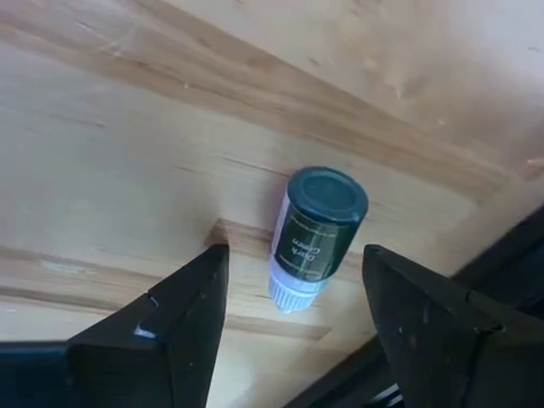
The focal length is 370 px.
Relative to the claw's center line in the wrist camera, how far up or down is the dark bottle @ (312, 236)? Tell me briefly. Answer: A correction of 0.020 meters up.
